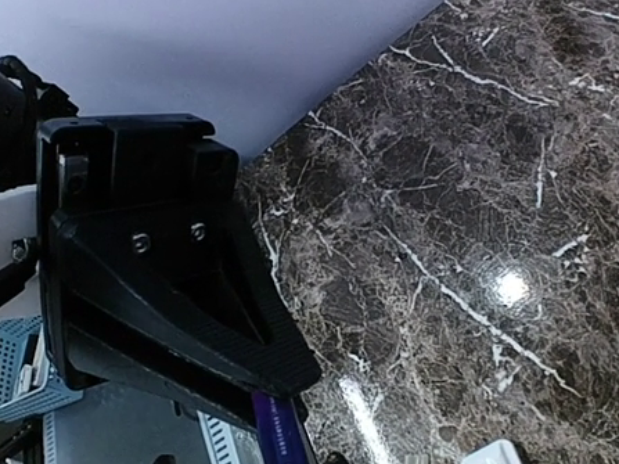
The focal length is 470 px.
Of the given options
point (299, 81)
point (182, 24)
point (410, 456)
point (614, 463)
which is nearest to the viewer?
point (614, 463)

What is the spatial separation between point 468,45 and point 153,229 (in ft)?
1.902

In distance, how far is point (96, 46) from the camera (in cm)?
56.7

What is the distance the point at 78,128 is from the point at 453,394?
38.0 centimetres

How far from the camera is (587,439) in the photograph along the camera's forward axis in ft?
1.036

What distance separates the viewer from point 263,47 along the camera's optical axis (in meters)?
0.657

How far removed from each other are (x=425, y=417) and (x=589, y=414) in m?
0.148

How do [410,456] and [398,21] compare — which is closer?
[410,456]

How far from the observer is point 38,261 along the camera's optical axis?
0.484ft

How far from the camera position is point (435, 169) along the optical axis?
1.733 ft

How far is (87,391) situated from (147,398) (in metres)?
0.159

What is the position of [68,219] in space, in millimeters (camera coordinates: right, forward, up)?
(-70, 126, 4)

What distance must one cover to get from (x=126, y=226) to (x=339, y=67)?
2.114 feet

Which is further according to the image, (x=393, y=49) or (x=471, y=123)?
(x=393, y=49)

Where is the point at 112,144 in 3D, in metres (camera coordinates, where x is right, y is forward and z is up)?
(-0.062, 0.139, 0.028)

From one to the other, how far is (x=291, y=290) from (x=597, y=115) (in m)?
0.404

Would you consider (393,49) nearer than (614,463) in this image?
No

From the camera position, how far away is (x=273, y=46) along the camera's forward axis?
2.168ft

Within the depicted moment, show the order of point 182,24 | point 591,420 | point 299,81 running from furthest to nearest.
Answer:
point 299,81, point 182,24, point 591,420

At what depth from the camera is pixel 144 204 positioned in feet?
0.492

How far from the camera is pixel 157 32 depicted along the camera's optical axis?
1.929ft

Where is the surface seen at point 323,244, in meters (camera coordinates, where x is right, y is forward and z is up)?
(0.017, 0.571, -0.015)

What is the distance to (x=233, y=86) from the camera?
2.228ft
